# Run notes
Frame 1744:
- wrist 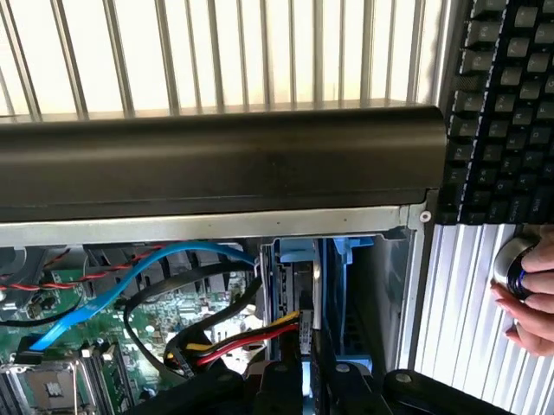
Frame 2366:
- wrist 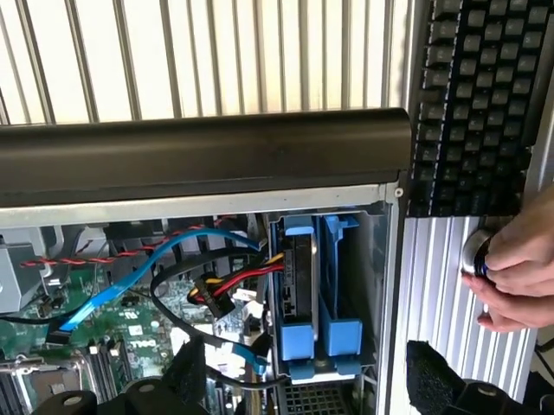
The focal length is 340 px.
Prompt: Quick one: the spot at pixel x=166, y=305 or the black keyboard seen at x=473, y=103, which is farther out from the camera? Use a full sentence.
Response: Between the black keyboard seen at x=473, y=103 and the spot at pixel x=166, y=305, the object deeper in the scene is the spot at pixel x=166, y=305.

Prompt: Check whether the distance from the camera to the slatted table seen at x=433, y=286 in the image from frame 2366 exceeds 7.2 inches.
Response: Yes.

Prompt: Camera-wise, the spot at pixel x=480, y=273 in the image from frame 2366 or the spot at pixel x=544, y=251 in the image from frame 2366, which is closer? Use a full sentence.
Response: The spot at pixel x=480, y=273 in the image from frame 2366 and the spot at pixel x=544, y=251 in the image from frame 2366 differ in depth, and the closer of them is the spot at pixel x=544, y=251 in the image from frame 2366.

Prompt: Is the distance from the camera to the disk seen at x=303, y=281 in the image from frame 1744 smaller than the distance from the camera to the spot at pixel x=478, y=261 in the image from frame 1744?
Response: Yes.

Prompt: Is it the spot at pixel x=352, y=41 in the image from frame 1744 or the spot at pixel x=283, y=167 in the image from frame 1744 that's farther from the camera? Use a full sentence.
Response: Of the spot at pixel x=352, y=41 in the image from frame 1744 and the spot at pixel x=283, y=167 in the image from frame 1744, the one farther from the camera is the spot at pixel x=352, y=41 in the image from frame 1744.

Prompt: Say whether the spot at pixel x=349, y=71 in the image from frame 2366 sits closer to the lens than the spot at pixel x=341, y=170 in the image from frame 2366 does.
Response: No.

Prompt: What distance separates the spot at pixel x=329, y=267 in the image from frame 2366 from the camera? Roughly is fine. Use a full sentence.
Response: From the lens, the spot at pixel x=329, y=267 in the image from frame 2366 is about 9 inches away.

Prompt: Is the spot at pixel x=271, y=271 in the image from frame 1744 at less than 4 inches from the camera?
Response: No.

